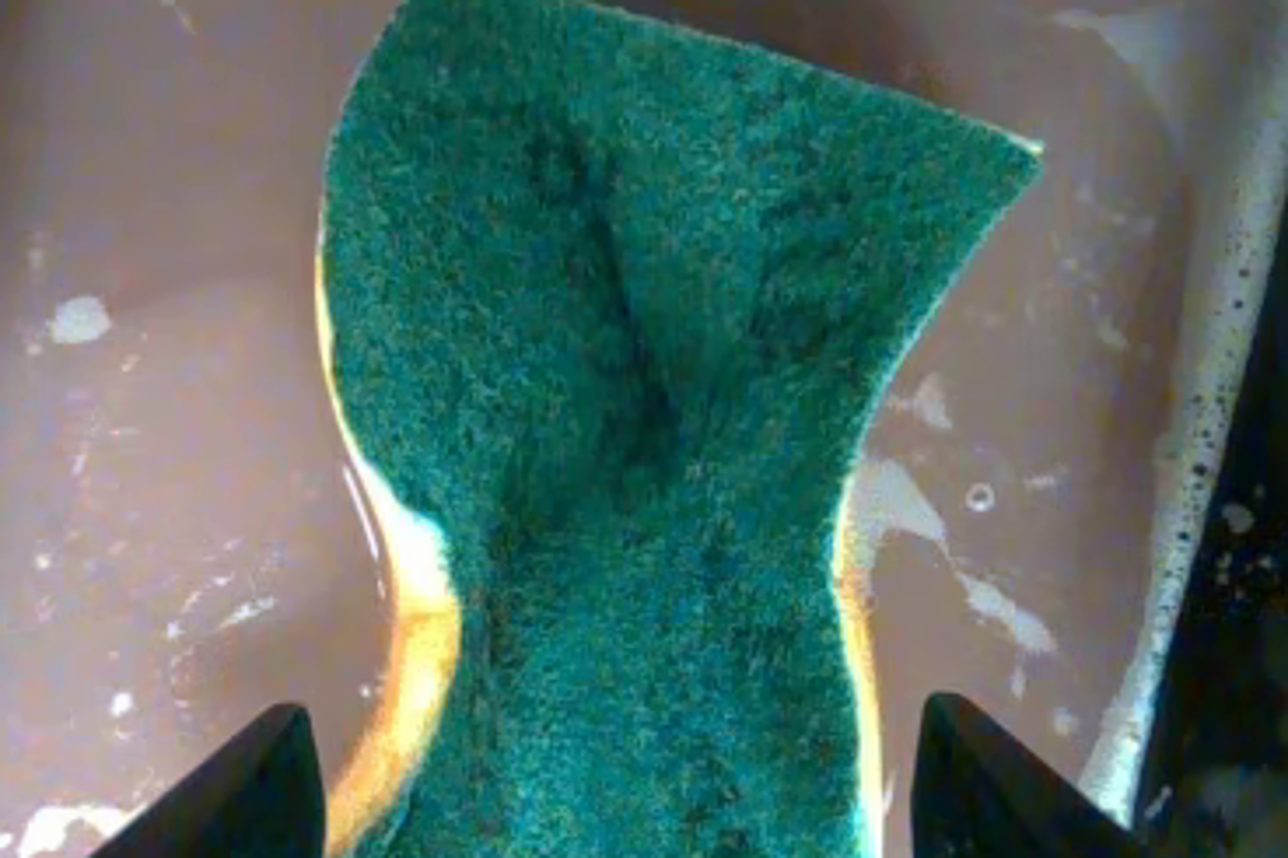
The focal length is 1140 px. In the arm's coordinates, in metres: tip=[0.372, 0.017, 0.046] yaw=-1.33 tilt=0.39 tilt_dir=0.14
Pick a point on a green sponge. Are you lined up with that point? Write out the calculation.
Green sponge: pixel (659, 222)
Spot straight below the gripper: (610, 698)
Gap right in the picture: about 0.005 m
Gap up in the picture: about 0.046 m
Picture right, in the arm's axes = (cos(yaw), sin(yaw)) = (cos(-1.33), sin(-1.33)) = (0.238, -0.971)
Picture up, in the arm's axes = (-sin(yaw), cos(yaw)) = (0.971, 0.238)
Move = gap right * picture right + gap up * picture up = 0.005 * (0.238, -0.971) + 0.046 * (0.971, 0.238) = (0.046, 0.006) m
New position = tip + move = (0.372, 0.017) + (0.046, 0.006) = (0.418, 0.023) m
Distance to move = sqrt(0.046^2 + 0.006^2) = 0.046 m
Lined up (within 0.02 m)? 0.046 >= 0.02, so no
